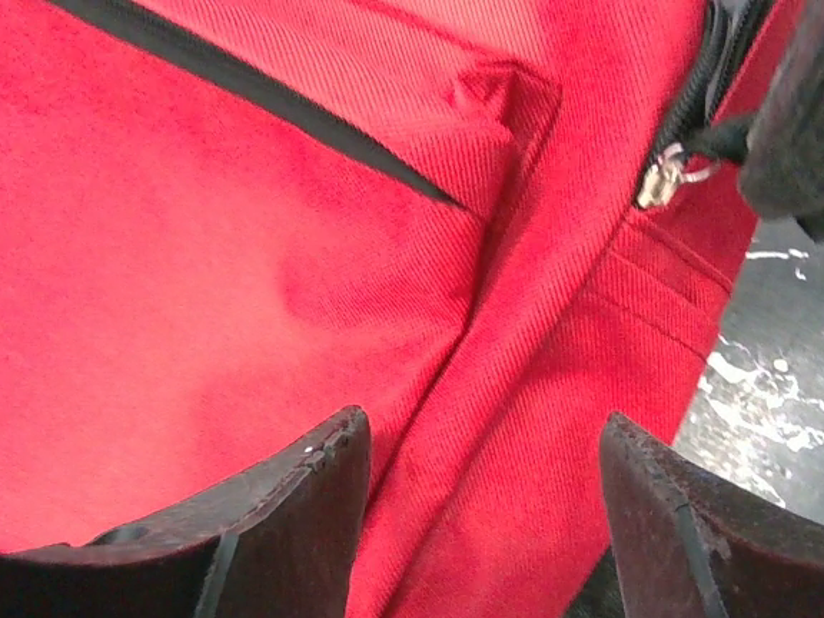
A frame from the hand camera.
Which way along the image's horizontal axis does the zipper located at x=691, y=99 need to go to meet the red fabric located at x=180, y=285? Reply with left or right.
Left
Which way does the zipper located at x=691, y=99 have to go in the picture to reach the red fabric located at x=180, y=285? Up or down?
Down
